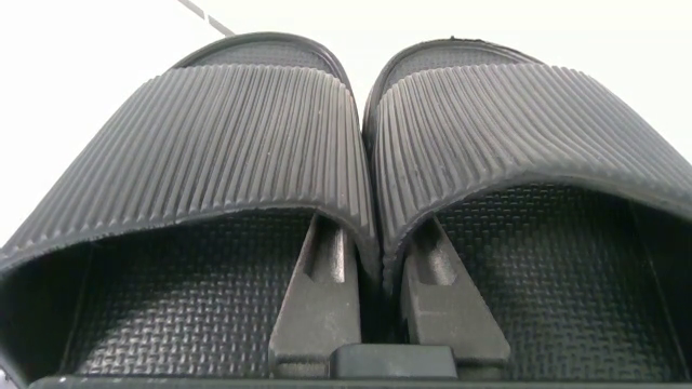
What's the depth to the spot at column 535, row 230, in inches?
Close to 4.3 in.
